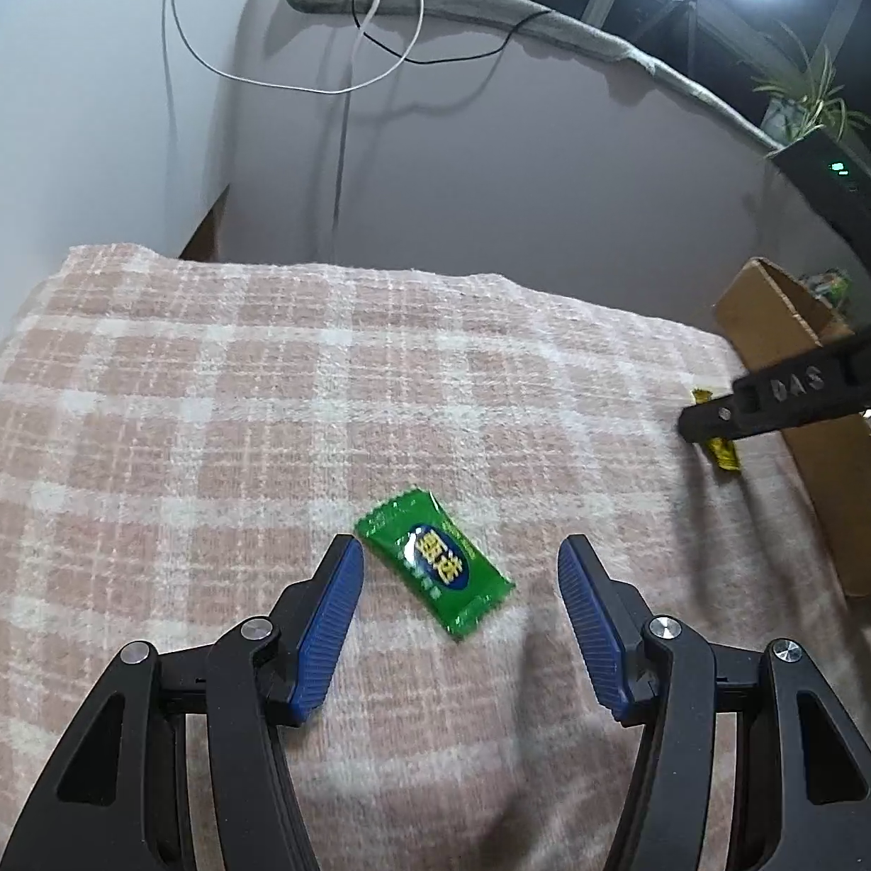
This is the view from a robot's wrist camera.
Input: Camera distance of the green candy at x=407, y=531?
a. 78 millimeters
b. 123 millimeters
c. 196 millimeters
d. 49 millimeters
Output: b.
Input: What's the physical length of the green candy at x=407, y=531?
a. 28 millimeters
b. 44 millimeters
Output: b.
Input: Give me the range from the camera to the cardboard box at x=766, y=313.
a. 525 millimeters
b. 241 millimeters
Output: b.
Input: Let me check the distance from the cardboard box at x=766, y=313 to the green candy at x=407, y=531.
a. 279 millimeters
b. 130 millimeters
Output: a.
